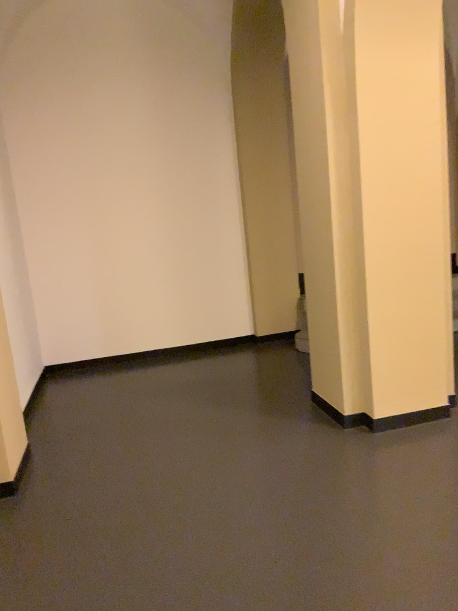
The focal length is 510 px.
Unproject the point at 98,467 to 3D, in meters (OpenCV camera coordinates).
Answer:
(-0.79, 1.03, 3.09)

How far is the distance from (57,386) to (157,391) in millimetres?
1037

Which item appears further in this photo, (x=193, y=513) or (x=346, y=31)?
(x=346, y=31)

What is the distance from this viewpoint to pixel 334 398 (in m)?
3.44

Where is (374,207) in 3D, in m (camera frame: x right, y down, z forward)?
(0.87, -0.54, 3.00)

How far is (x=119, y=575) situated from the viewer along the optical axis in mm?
2125

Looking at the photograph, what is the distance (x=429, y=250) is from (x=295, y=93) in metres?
1.27

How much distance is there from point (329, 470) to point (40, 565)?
1.51m

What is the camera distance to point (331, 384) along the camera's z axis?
3434 mm

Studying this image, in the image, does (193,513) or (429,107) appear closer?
(193,513)

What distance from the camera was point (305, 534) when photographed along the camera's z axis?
2258 mm

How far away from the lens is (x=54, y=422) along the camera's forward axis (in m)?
3.89

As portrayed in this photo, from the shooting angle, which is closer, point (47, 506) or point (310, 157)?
point (47, 506)

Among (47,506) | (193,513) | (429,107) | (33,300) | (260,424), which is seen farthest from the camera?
(33,300)

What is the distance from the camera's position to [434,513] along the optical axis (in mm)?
2318

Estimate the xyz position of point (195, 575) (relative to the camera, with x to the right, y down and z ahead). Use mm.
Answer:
(-133, 1134, 2084)

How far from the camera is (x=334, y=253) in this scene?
317 cm

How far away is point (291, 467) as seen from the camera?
2873 mm

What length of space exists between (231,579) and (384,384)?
5.22 ft

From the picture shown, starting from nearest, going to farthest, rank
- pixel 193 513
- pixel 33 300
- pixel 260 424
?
pixel 193 513, pixel 260 424, pixel 33 300

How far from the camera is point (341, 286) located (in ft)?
10.4

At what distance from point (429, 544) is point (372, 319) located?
4.28 feet

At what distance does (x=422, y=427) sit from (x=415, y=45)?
7.50ft
